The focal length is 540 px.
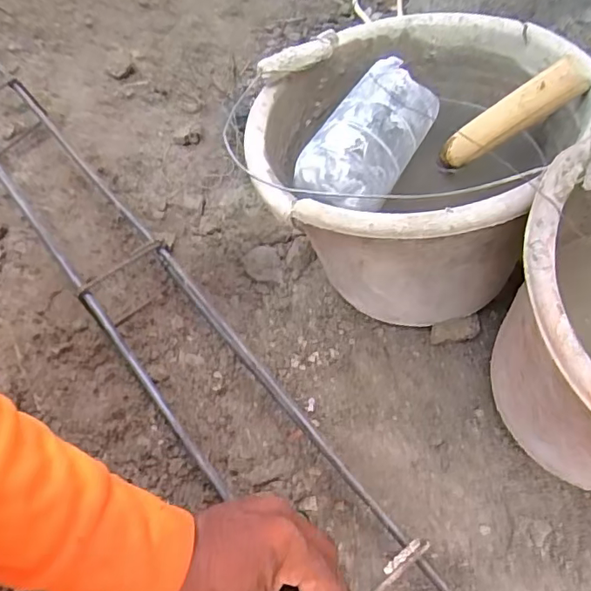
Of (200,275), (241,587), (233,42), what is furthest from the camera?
(233,42)

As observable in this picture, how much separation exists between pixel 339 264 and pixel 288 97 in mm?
163

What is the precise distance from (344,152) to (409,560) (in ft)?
1.016

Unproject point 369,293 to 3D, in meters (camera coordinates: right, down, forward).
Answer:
(0.069, -0.002, 0.504)

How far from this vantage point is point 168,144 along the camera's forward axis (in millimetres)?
744

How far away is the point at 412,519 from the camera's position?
0.452m

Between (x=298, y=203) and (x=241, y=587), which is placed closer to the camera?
(x=241, y=587)

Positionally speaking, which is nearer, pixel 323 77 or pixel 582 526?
pixel 582 526

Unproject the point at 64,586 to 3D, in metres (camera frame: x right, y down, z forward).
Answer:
(-0.115, 0.145, 0.273)

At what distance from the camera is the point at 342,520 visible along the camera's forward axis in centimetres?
45.9

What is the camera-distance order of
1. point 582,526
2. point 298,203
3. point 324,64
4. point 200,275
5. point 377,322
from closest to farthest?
1. point 298,203
2. point 582,526
3. point 324,64
4. point 377,322
5. point 200,275

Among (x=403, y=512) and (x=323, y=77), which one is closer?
(x=403, y=512)

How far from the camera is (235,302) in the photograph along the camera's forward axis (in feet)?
1.936

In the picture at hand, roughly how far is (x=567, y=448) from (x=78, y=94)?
31.94 inches

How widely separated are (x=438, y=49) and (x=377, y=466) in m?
0.405

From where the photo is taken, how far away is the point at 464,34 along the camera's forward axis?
513mm

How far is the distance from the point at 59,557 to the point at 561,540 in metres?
0.378

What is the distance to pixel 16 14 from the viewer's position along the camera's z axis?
98.6cm

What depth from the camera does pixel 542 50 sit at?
0.483 metres

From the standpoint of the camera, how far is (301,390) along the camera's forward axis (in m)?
0.520

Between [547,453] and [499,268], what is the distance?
159 millimetres

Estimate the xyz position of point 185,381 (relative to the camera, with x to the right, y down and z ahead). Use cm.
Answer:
(-10.8, 8.4, 53.3)

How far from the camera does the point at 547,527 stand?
0.437m
